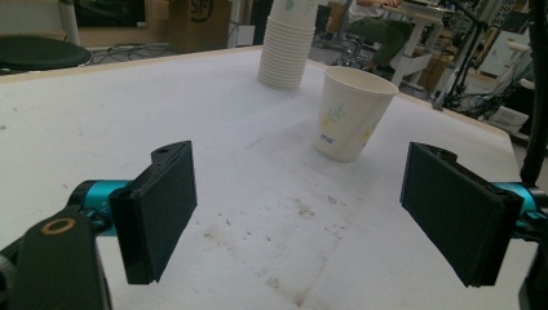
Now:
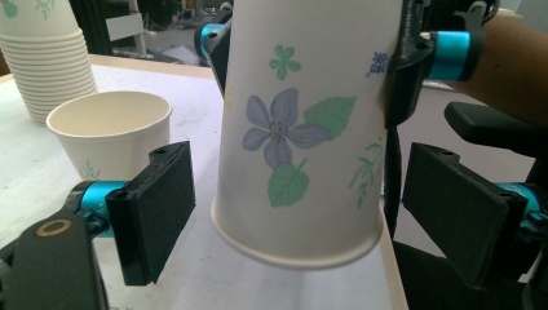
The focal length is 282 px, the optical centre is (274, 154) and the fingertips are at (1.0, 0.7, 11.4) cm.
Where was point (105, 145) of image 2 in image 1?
[360, 96]
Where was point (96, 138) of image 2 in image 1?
[359, 90]
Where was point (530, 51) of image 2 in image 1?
out of view
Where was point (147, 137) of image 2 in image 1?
[382, 101]
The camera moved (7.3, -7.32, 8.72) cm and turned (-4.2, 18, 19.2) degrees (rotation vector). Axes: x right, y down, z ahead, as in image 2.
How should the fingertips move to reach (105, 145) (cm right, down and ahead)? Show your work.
Match in image 1: (360, 96)
Lens distortion: small
Without the rotation = (360, 96) rotated by (4.2, -18, -19.2) degrees = (245, 66)
Parallax in x = 245 - 105 = 140 px
Pixels from centre = 245 - 274 = -29 px
Depth = (focal length * move right - pixels from centre * move ahead) / parallax = (282 * 7.3 - (-29) * 8.72) / 140 = (2058.6 - (-252.88)) / 140 = 2311.48 / 140 = 16.5 cm
Right of the camera = (x - centre x) * depth / focal length = (105 - 274) * 16.5 / 282 = -9.9 cm
Down from the camera = (y - centre y) * depth / focal length = (145 - 154) * 16.5 / 282 = -0.5 cm
Offset = (right, down, depth) - fingertips = (-9.9, -0.5, 16.5) - (1.0, 0.7, 11.4) = (-10.9, -1.2, 5.1) cm
If I closed now, would that point be between the fingertips? no
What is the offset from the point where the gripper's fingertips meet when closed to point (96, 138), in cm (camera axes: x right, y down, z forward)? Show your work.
Match in image 1: (359, 90)
Lens distortion: small
Without the rotation = (359, 90) rotated by (4.2, -18, -19.2) degrees = (242, 61)
Parallax in x = 242 - 96 = 146 px
Pixels from centre = 242 - 274 = -32 px
Depth = (focal length * move right - pixels from centre * move ahead) / parallax = (282 * 7.3 - (-32) * 8.72) / 146 = (2058.6 - (-279.04)) / 146 = 2337.64 / 146 = 16.0 cm
Right of the camera = (x - centre x) * depth / focal length = (96 - 274) * 16.0 / 282 = -10.1 cm
Down from the camera = (y - centre y) * depth / focal length = (138 - 154) * 16.0 / 282 = -0.9 cm
Offset = (right, down, depth) - fingertips = (-10.1, -0.9, 16.0) - (1.0, 0.7, 11.4) = (-11.1, -1.6, 4.6) cm
If I closed now, would that point be between the fingertips? no
